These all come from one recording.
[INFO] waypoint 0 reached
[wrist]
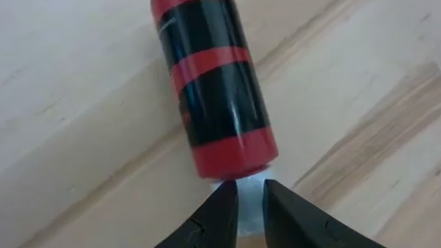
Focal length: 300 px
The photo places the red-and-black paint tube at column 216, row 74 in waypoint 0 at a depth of 110 mm.
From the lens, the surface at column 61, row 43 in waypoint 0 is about 141 mm away.
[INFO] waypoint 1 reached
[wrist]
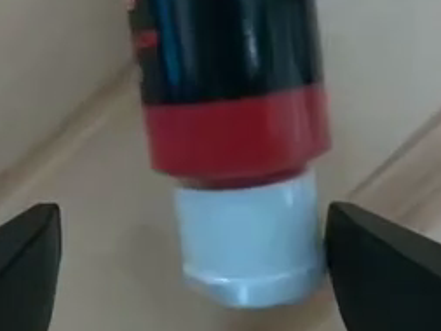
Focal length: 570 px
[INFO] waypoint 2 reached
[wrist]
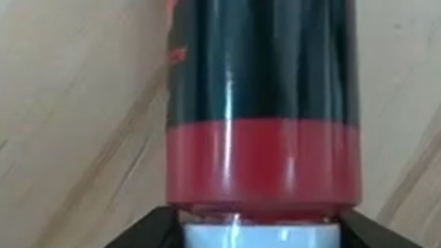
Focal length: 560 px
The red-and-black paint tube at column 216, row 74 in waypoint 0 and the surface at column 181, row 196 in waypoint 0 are 57 mm apart.
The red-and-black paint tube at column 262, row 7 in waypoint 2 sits 84 mm from the camera.
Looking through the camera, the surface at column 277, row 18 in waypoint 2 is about 84 mm away.
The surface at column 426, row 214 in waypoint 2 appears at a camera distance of 111 mm.
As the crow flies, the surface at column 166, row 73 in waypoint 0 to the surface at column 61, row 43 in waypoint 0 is 50 mm.
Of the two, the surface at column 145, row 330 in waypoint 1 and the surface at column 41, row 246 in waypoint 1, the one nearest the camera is the surface at column 41, row 246 in waypoint 1.
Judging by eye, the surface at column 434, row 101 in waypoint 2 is 114 mm from the camera.
